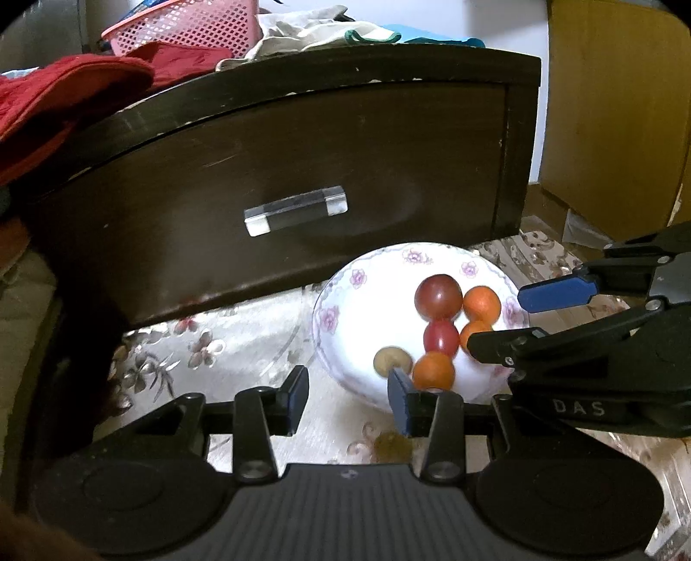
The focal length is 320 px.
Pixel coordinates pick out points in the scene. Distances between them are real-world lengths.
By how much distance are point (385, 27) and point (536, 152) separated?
1.876 ft

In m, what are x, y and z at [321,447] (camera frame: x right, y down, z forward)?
(-0.020, 0.108, 0.216)

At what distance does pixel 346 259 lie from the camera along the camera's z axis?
0.334m

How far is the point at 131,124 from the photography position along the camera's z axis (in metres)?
0.181

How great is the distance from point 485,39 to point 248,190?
2.227 feet

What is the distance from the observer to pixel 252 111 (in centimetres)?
21.0

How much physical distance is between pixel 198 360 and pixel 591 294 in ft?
1.037

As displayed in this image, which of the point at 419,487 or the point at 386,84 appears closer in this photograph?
the point at 419,487

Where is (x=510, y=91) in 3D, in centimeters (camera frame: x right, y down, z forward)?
(15.9, -20.3, 23.6)

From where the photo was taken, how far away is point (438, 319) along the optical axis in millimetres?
254

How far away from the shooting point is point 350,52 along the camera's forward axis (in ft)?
0.634

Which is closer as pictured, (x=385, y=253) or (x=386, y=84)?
(x=386, y=84)

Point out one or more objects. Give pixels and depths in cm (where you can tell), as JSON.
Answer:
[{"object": "red cloth", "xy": [64, 95]}, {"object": "pink basket", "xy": [186, 26]}, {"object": "tan fruit", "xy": [388, 359], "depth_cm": 22.9}, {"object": "patterned cloth", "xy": [242, 327], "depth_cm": 30.2}]

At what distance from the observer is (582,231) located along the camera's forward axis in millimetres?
673

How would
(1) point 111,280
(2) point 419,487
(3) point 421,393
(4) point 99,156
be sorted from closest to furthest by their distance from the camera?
(2) point 419,487 → (3) point 421,393 → (4) point 99,156 → (1) point 111,280

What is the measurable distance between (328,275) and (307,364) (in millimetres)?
110

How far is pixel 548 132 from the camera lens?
670 mm

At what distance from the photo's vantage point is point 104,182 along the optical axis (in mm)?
203
